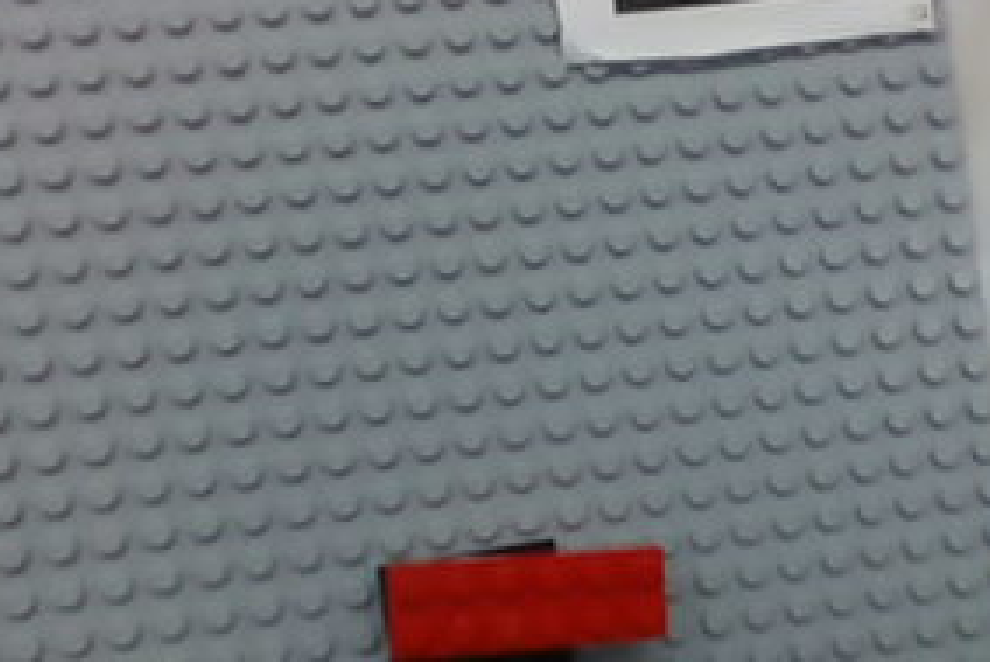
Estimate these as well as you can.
Looking at the picture, what's the actual width of the red Lego brick, in cm? Just the number.
1.6
Tell me how far it is between the baseplate at 96,274 and the red Lego brick at 522,604. Report lengths in cm. Just the number.
9.3
how long is the red Lego brick
Report lengths in cm. Just the number.
4.8
